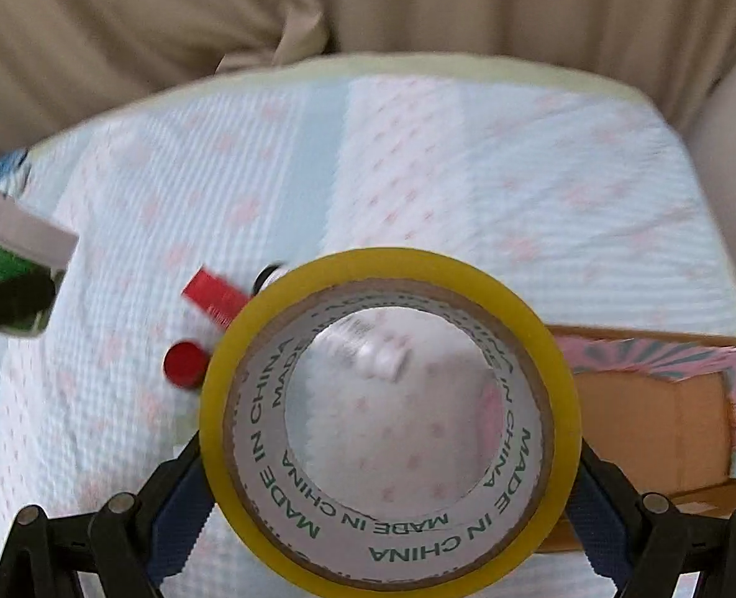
(1) The point at (467,13) is how far from the red round cap located at (185,359)? Tell me briefly.
Solution: It comes to 698mm.
(2) Can you tell if the red round cap located at (185,359) is more than 200mm away from the camera? (Y/N)
Solution: Y
(3) Which of the point at (436,323) and the point at (274,322) is the camera farther from? Tell me briefly.
Solution: The point at (436,323) is further.
(4) Give the depth of the point at (73,351) relative to the camera. Tell me briefly.
Solution: Estimated at 409mm.
(5) What's the distance from my viewpoint to the point at (577,184)? Tell me briefly.
Solution: Estimated at 414mm.
(6) Is the point at (353,208) more distant from the camera than 1000mm? (Y/N)
Solution: N
(7) Give me the range from the camera to the point at (593,203). Tell me briefly.
Solution: I'd say 400mm.
(8) What distance is the point at (467,13) from the camera at? Tell me briefly.
Solution: It's 532mm away.
